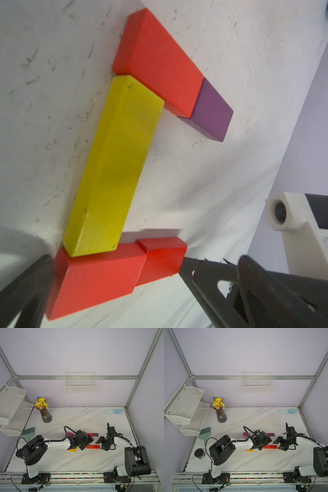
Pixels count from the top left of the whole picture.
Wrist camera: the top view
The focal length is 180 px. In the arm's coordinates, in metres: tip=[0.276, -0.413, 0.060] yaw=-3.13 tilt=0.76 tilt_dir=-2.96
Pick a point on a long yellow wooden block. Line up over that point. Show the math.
Long yellow wooden block: at (114, 168)
Spot straight below the gripper: (119, 239)
Gap right in the image: about -0.001 m
Gap up in the image: about 0.044 m
Image right, in the arm's axes = (cos(yaw), sin(yaw)) = (cos(-3.13), sin(-3.13)) = (-1.000, -0.012)
Image up, in the arm's axes = (-sin(yaw), cos(yaw)) = (0.012, -1.000)
Move = gap right * image right + gap up * image up = -0.001 * (-1.000, -0.012) + 0.044 * (0.012, -1.000) = (0.002, -0.044) m
New position = tip + move = (0.276, -0.413) + (0.002, -0.044) = (0.278, -0.457) m
Distance to move = sqrt(0.002^2 + (-0.044)^2) = 0.044 m
Lined up before the move (within 0.02 m)? 0.044 >= 0.02, so no
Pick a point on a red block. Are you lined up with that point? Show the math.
Red block: at (159, 62)
Spot straight below the gripper: (119, 239)
Gap right in the image: about 0.029 m
Gap up in the image: about 0.093 m
Image right, in the arm's axes = (cos(yaw), sin(yaw)) = (cos(-3.13), sin(-3.13)) = (-1.000, -0.012)
Image up, in the arm's axes = (-sin(yaw), cos(yaw)) = (0.012, -1.000)
Move = gap right * image right + gap up * image up = 0.029 * (-1.000, -0.012) + 0.093 * (0.012, -1.000) = (-0.028, -0.093) m
New position = tip + move = (0.276, -0.413) + (-0.028, -0.093) = (0.248, -0.506) m
Distance to move = sqrt((-0.028)^2 + (-0.093)^2) = 0.097 m
Lined up (within 0.02 m)? 0.097 >= 0.02, so no
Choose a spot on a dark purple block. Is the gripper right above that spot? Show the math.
Dark purple block: at (210, 113)
Spot straight below the gripper: (119, 239)
Gap right in the image: about 0.087 m
Gap up in the image: about 0.063 m
Image right, in the arm's axes = (cos(yaw), sin(yaw)) = (cos(-3.13), sin(-3.13)) = (-1.000, -0.012)
Image up, in the arm's axes = (-sin(yaw), cos(yaw)) = (0.012, -1.000)
Move = gap right * image right + gap up * image up = 0.087 * (-1.000, -0.012) + 0.063 * (0.012, -1.000) = (-0.086, -0.064) m
New position = tip + move = (0.276, -0.413) + (-0.086, -0.064) = (0.190, -0.477) m
Distance to move = sqrt((-0.086)^2 + (-0.064)^2) = 0.107 m
Lined up (within 0.02 m)? 0.107 >= 0.02, so no
